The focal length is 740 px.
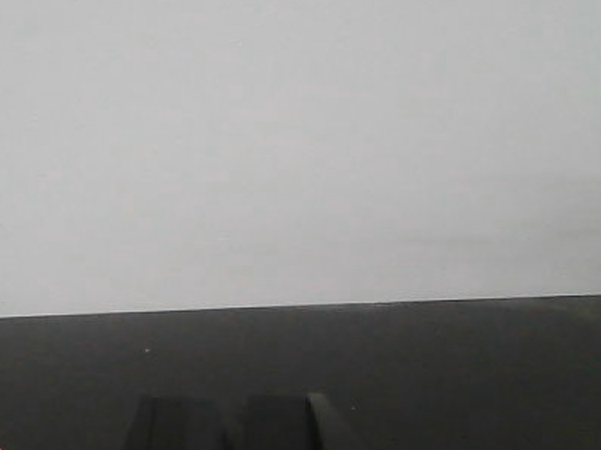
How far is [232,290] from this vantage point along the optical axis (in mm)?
882

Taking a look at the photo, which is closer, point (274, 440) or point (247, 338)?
point (274, 440)

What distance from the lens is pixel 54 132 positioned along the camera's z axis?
0.819m

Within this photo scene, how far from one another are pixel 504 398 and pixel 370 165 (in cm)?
31.7

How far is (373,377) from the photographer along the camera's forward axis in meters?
0.684

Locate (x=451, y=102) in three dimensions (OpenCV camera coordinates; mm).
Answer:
(165, -135, 850)

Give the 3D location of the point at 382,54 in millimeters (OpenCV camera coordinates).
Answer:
(88, -185, 829)

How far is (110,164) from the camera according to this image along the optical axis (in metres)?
0.832

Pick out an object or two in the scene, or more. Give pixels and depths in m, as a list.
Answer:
- black table [501,398]: 0.645 m

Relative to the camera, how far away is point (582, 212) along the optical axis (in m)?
0.901

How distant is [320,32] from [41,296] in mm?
444

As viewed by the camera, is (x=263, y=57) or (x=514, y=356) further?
(x=263, y=57)

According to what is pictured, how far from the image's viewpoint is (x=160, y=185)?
2.765 feet

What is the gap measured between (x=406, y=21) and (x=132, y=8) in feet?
0.960

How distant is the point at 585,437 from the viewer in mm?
581

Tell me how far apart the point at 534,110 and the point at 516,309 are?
223mm

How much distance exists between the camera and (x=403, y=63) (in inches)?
32.83

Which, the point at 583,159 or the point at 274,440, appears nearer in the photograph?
the point at 274,440
